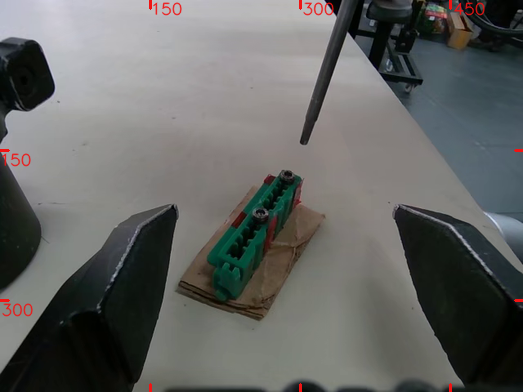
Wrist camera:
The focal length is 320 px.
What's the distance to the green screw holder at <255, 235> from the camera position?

~9.5 cm

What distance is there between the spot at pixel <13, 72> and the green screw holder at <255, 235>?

~6.7 cm

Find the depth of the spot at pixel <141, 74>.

~20.1 cm

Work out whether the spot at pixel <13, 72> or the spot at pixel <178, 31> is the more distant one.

The spot at pixel <178, 31>

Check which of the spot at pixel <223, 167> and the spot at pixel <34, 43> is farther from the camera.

The spot at pixel <223, 167>

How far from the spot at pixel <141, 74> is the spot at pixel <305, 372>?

~18.9 cm

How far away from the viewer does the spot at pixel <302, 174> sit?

~13.6 cm

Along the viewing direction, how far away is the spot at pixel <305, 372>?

~7.9 cm

